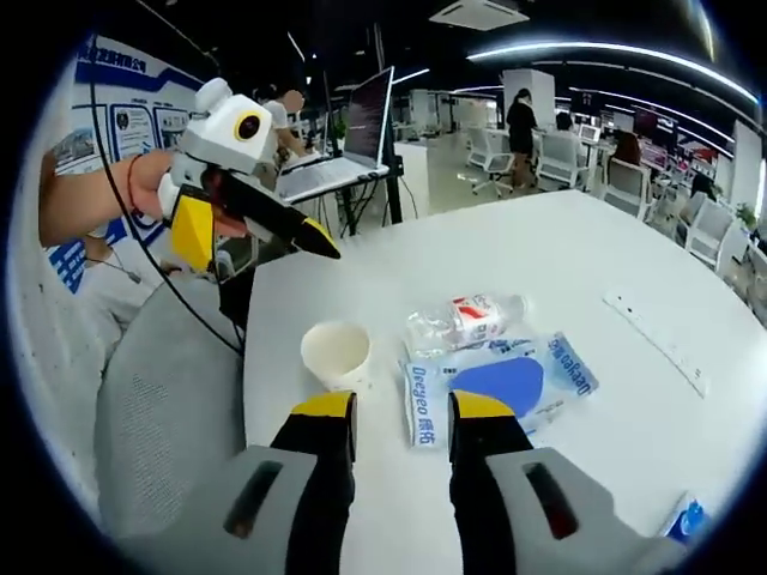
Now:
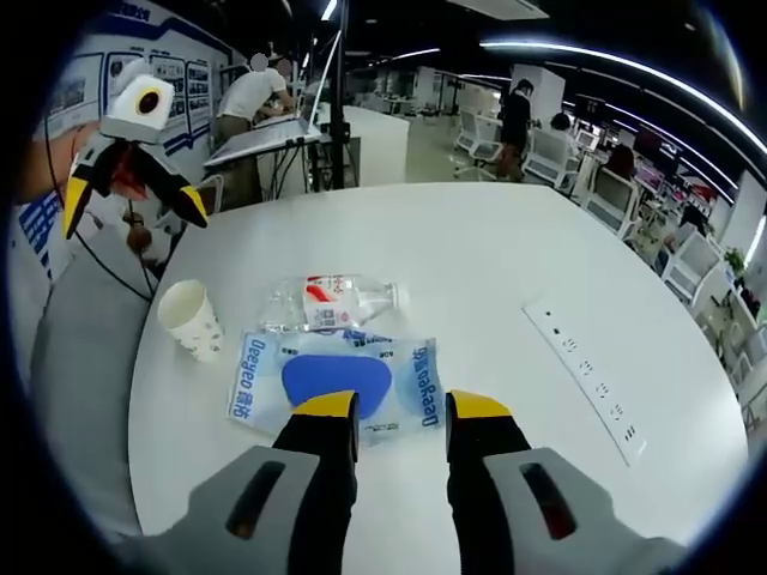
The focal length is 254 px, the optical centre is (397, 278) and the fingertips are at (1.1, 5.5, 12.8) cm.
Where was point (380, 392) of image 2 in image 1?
[538, 382]
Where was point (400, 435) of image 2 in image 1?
[566, 407]
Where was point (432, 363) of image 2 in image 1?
[568, 349]
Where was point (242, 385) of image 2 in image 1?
[419, 412]
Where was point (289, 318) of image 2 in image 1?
[438, 341]
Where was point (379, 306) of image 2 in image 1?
[513, 315]
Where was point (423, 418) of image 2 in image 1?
[577, 389]
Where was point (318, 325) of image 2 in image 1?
[471, 341]
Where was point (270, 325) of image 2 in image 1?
[420, 351]
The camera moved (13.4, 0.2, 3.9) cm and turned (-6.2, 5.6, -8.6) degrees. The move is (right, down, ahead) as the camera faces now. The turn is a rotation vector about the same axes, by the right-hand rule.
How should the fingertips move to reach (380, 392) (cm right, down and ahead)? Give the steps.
Same point in image 1: (538, 382)
Lens distortion: too large to triangulate
Depth ≈ 22.2 cm
Right of the camera ≈ -1.6 cm
Down from the camera ≈ 10.8 cm
Offset = (right, down, depth) - fingertips = (-1.6, 10.8, 22.2) - (1.1, 5.5, 12.8) = (-2.7, 5.3, 9.4) cm
Between the fingers? no
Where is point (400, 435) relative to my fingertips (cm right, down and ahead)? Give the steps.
Same point in image 1: (566, 407)
Lens distortion: too large to triangulate
Depth ≈ 18.7 cm
Right of the camera ≈ 0.3 cm
Down from the camera ≈ 13.4 cm
Offset = (right, down, depth) - fingertips = (0.3, 13.4, 18.7) - (1.1, 5.5, 12.8) = (-0.8, 7.9, 5.9) cm
Between the fingers? no
